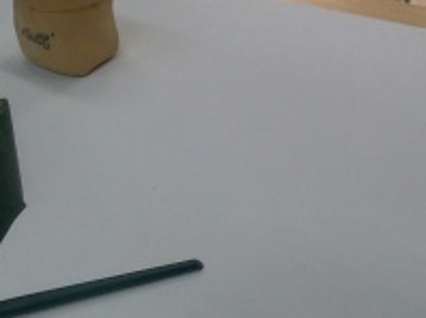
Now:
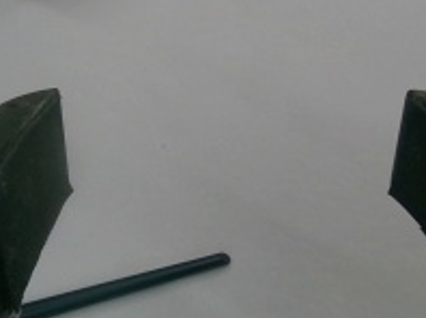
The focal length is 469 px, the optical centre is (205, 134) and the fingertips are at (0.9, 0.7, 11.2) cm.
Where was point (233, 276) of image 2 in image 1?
[207, 280]
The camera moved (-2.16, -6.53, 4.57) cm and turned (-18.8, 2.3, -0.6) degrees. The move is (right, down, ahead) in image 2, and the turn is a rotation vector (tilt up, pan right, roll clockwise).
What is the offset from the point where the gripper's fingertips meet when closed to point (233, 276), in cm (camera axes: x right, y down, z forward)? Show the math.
Match in image 1: (207, 280)
Lens distortion: small
With the camera's turn undone = (207, 280) rotated by (18.8, -2.3, 0.6) degrees = (188, 122)
Disparity in y = 122 - 276 = -154 px
Pixels from centre = 122 - 134 = -12 px
Depth = (focal length * move down - pixels from centre * move ahead) / disparity = (469 * (-6.53) - (-12) * 4.57) / (-154) = (-3062.57 - (-54.84)) / (-154) = -3007.73 / (-154) = 19.5 cm
Right of the camera = (x - centre x) * depth / focal length = (233 - 205) * 19.5 / 469 = 1.2 cm
Down from the camera = (y - centre y) * depth / focal length = (276 - 134) * 19.5 / 469 = 5.9 cm
From the fingertips = (right, down, depth) - fingertips = (1.2, 5.9, 19.5) - (0.9, 0.7, 11.2) = (0.3, 5.2, 8.3) cm
Is that point where the fingertips would close? no
